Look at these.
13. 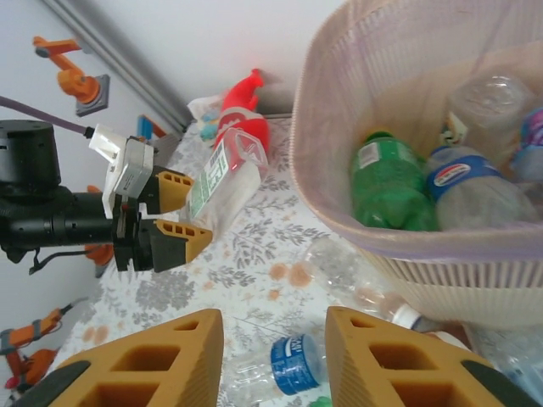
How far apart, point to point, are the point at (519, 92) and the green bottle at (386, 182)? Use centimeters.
15.5

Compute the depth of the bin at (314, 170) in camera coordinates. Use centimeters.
24.5

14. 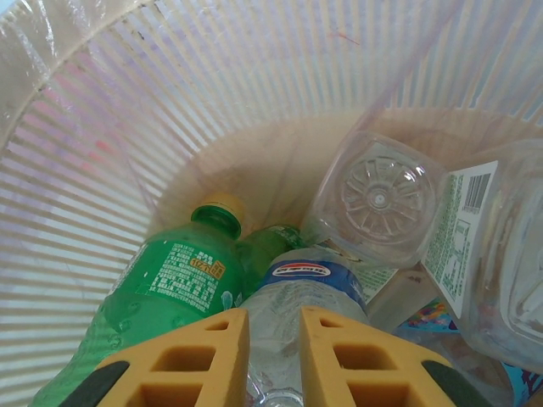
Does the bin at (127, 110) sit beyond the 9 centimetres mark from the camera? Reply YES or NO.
YES.

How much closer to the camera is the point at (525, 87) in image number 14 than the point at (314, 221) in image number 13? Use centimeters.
42.1

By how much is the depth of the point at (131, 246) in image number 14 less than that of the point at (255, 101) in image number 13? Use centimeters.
51.9

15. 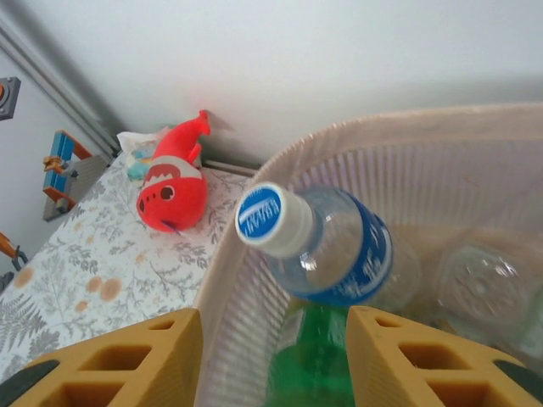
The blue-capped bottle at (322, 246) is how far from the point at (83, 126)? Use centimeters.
77.1

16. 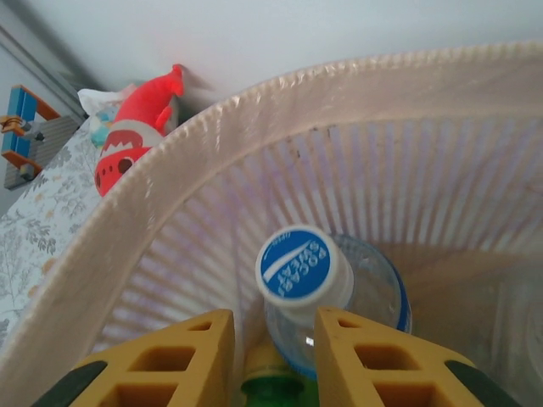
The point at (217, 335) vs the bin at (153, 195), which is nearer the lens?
point at (217, 335)

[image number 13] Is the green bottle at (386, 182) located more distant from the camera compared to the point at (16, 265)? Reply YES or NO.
NO.

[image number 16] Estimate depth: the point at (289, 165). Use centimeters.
11.9

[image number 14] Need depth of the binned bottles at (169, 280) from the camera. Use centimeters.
14.5

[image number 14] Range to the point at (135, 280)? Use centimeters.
14.8

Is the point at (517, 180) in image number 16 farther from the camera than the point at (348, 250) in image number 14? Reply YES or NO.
NO.

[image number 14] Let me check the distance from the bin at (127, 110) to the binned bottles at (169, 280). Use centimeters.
7.6

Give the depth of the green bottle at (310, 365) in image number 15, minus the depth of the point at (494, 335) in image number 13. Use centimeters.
-15.9

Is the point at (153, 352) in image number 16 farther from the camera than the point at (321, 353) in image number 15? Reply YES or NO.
NO.

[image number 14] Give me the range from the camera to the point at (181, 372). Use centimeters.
6.1

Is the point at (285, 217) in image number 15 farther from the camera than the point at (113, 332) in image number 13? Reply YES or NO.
NO.

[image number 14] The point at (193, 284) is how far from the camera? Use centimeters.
14.6

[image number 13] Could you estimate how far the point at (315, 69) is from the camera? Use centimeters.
27.9

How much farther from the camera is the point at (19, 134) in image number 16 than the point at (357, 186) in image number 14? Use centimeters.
48.0

